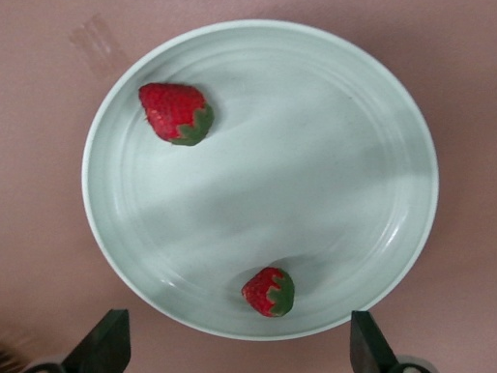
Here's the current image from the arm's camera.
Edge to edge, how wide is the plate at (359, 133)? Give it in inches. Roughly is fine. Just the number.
8
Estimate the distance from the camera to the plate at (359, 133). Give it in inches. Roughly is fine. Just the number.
8
